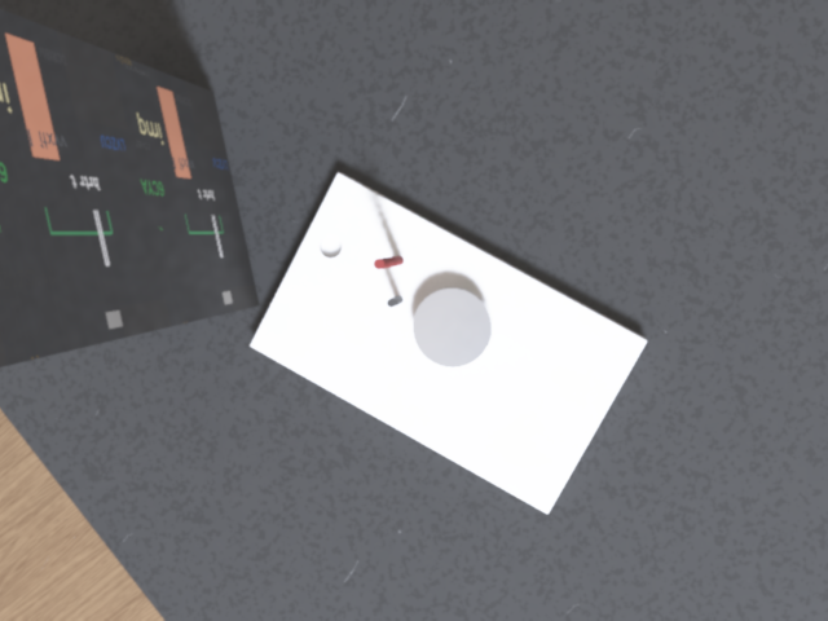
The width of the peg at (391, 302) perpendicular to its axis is 0.2 in.
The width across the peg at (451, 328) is 1.6 in.
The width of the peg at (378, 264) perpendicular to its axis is 0.2 in.
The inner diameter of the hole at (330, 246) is 0.5 in.
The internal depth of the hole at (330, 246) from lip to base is 0.2 in.
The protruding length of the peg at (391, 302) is 0.8 in.
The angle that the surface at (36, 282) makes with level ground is 90°.
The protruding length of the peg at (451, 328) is 0.5 in.
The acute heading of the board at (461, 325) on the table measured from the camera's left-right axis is 28°.
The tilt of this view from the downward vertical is 11°.
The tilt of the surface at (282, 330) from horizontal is 0°.
